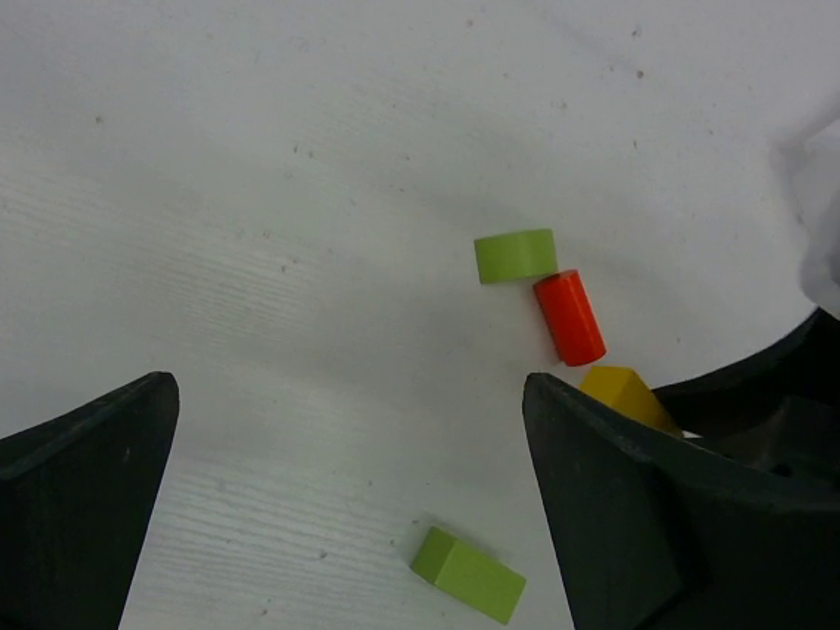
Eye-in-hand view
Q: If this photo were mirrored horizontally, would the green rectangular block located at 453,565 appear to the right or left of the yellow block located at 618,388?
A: right
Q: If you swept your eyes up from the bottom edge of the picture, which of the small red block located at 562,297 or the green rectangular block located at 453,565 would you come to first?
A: the green rectangular block
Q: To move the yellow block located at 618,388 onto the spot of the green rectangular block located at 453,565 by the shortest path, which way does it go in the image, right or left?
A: left
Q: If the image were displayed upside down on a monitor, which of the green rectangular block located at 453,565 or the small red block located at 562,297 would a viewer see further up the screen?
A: the green rectangular block
